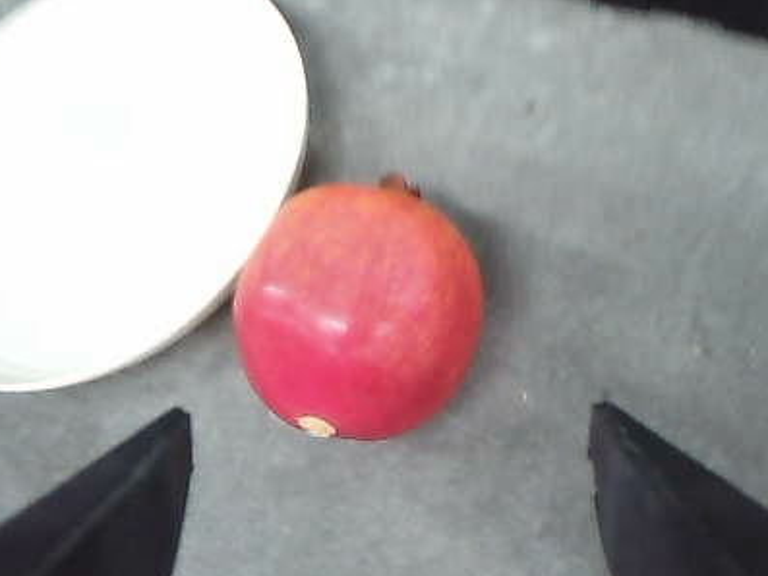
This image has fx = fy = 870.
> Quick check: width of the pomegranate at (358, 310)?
2.9 inches
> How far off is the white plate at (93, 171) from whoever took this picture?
15.3 inches
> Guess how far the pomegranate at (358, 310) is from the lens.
9.4 inches
